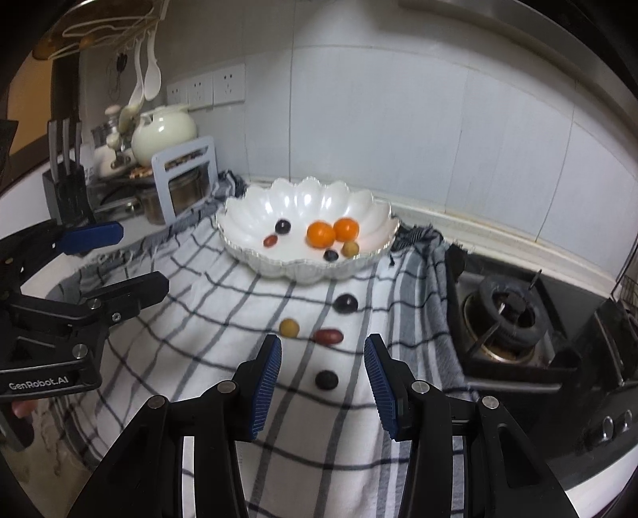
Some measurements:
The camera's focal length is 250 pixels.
Input: Is the distance from the camera to the white scalloped bowl @ (x=371, y=207) greater than the distance to the red date @ (x=328, y=336)? (Y/N)
Output: Y
Input: Where along the depth axis is the gas hob @ (x=507, y=315), counting from the camera?
Output: About 248 millimeters
Input: In this picture, how far from the camera is the cream teapot @ (x=164, y=133)?
Output: About 363 millimeters
Input: Between the dark grape @ (x=326, y=379) and the red date @ (x=328, y=336), how far is it?
Output: About 53 millimeters
